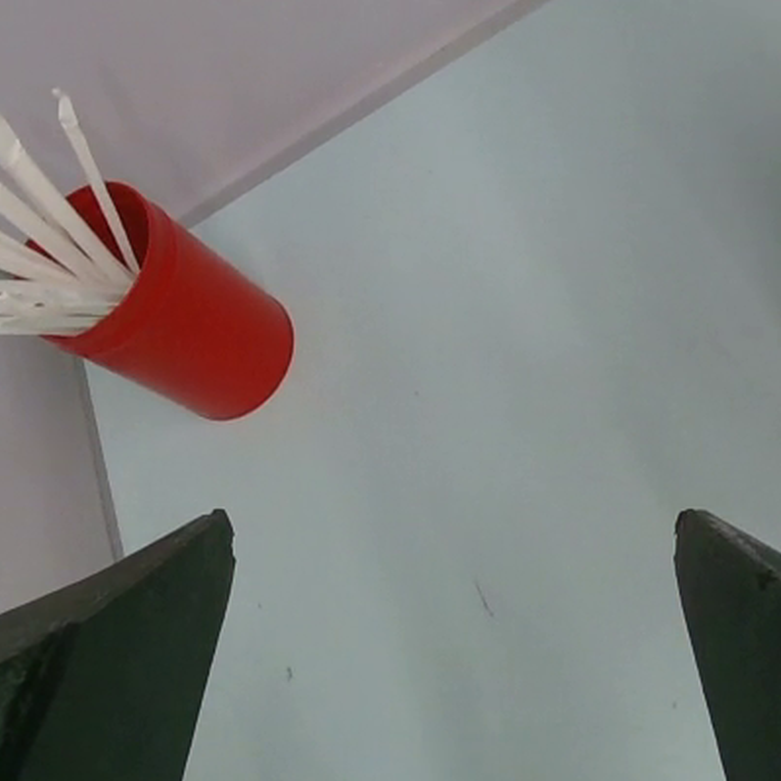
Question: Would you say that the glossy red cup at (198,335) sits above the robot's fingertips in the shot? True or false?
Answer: True.

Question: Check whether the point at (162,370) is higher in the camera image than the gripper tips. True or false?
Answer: True.

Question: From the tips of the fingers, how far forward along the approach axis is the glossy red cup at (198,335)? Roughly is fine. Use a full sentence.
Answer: The approach-axis offset between the TCP and the glossy red cup at (198,335) is 0.27 meters.

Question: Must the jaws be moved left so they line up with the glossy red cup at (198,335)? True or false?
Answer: True.

